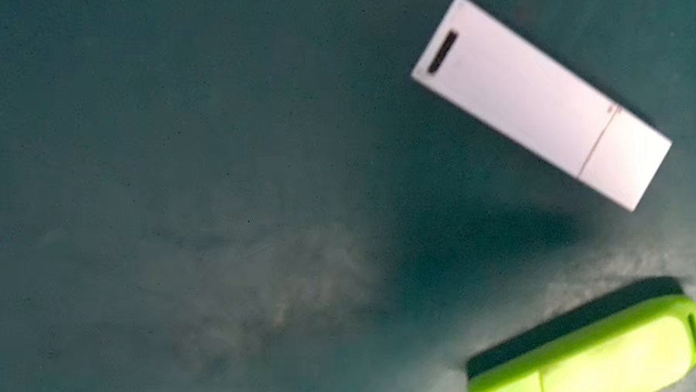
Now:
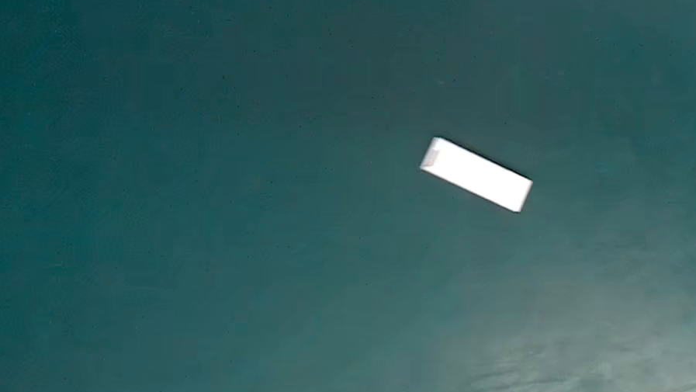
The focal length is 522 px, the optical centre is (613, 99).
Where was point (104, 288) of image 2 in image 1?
out of view
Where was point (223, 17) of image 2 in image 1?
out of view
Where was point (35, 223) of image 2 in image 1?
out of view
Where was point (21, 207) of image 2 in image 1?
out of view
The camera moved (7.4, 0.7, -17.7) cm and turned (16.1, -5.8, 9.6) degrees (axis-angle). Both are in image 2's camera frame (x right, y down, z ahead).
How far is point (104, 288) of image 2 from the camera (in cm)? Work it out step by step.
Same point in image 1: out of view, so can't triangulate
Depth ≈ 24.8 cm
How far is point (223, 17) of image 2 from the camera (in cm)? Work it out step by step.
Same point in image 1: out of view, so can't triangulate
Depth ≈ 27.4 cm
